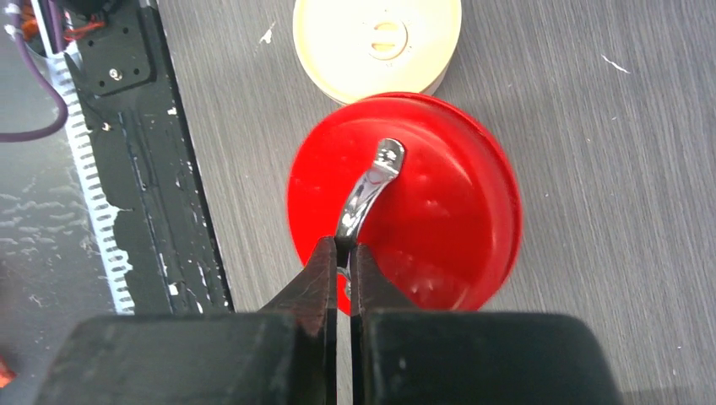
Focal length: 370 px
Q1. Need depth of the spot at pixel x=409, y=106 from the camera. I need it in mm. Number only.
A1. 138

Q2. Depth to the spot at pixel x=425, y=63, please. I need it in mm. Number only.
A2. 243

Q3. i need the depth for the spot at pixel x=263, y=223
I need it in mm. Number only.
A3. 350

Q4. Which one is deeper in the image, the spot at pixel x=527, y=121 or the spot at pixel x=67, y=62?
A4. spot at pixel x=67, y=62

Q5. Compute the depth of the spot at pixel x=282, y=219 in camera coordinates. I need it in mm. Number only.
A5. 346

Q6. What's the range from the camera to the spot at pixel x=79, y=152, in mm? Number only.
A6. 374

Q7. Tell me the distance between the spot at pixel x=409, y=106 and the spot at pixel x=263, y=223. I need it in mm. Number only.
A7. 243

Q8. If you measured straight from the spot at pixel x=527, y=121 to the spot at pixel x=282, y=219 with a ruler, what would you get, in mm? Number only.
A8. 232

